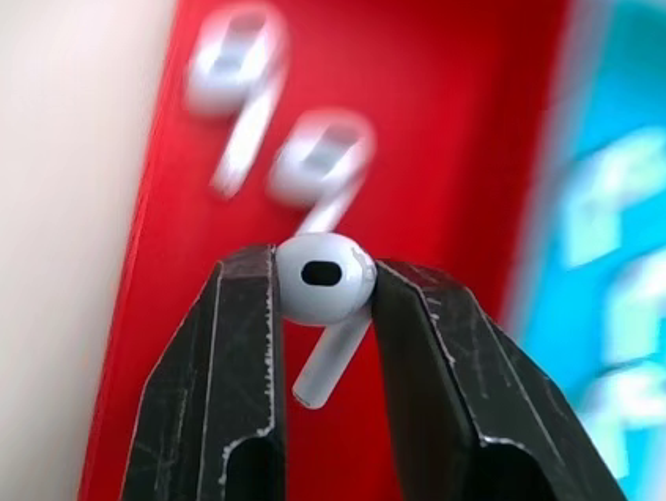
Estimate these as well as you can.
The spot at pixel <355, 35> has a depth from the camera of 12.9 cm.
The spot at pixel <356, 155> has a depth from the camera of 12.4 cm.
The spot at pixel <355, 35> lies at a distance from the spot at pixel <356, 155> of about 2.7 cm.
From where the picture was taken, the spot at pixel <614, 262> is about 15.5 cm away.
